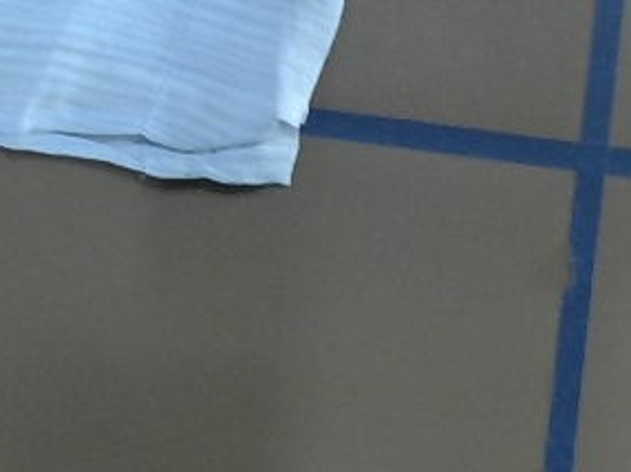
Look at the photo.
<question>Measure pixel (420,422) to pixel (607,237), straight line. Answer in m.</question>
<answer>0.090</answer>
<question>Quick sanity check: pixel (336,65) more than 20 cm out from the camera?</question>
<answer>Yes.</answer>
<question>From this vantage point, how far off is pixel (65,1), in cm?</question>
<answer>35.3</answer>
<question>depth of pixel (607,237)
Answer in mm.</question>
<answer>343</answer>
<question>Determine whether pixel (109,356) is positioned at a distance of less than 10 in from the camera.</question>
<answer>No.</answer>
